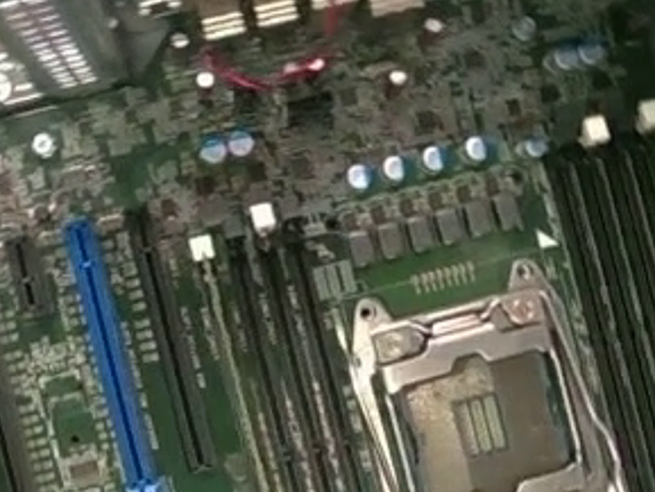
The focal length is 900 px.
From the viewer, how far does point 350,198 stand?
0.310 metres

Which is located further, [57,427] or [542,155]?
[542,155]

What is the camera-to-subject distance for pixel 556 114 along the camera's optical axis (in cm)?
32.0

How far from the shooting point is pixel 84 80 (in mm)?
288

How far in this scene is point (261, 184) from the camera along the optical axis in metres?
0.308

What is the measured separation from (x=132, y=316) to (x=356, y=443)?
8.8cm

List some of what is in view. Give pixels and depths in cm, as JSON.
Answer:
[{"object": "processor socket", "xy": [488, 411], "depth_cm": 30.7}]

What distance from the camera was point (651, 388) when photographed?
312 mm

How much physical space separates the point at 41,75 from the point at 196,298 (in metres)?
0.088

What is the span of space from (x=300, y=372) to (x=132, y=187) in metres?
0.085

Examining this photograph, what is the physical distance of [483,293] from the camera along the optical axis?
1.024 feet

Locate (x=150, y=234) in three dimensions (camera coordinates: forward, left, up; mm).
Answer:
(294, 59, 4)

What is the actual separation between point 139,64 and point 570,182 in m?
0.153

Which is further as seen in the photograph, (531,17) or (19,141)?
(531,17)

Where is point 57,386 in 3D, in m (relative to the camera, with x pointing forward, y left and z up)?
(0.295, 0.091, -0.048)

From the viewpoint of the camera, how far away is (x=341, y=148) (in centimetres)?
31.2

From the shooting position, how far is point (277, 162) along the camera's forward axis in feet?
1.014
